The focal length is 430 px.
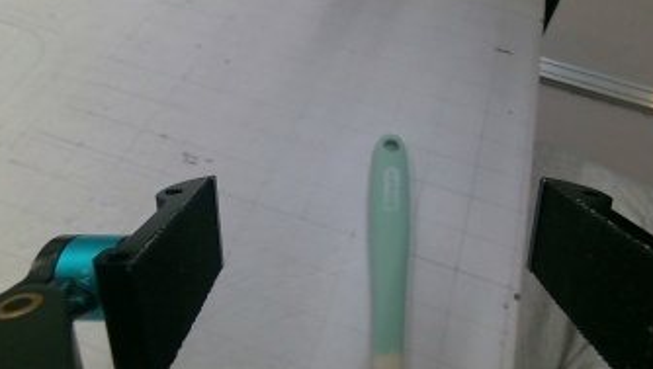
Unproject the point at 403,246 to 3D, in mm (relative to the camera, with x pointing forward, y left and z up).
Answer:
(188, -34, -28)

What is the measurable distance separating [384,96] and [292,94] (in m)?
0.051

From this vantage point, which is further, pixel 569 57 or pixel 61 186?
pixel 569 57

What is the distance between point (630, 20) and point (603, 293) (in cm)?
148.6

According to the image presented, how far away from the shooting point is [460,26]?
0.899ft

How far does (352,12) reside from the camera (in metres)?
0.277

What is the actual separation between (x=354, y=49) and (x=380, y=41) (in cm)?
1.8

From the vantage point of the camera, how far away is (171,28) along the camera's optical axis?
0.860ft

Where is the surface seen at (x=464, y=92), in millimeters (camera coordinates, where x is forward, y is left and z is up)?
(241, -79, 53)

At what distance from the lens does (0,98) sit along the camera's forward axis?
0.227 metres

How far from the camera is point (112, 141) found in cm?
21.4

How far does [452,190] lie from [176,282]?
6.08 inches

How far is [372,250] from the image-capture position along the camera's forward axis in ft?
0.613

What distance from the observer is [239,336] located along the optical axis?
0.166 meters

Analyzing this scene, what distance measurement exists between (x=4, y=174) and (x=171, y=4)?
14.3cm

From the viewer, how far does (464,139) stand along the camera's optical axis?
223 mm

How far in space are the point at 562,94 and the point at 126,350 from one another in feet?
3.941

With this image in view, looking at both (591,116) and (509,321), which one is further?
(591,116)

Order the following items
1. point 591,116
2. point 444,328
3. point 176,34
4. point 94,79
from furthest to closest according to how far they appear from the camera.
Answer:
point 591,116 → point 176,34 → point 94,79 → point 444,328

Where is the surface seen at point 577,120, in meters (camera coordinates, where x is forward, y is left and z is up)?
(1.016, -0.612, 0.157)

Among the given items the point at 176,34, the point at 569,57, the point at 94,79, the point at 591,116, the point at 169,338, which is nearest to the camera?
the point at 169,338

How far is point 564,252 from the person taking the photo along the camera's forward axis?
9.2 centimetres

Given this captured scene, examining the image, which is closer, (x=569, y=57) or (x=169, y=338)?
(x=169, y=338)
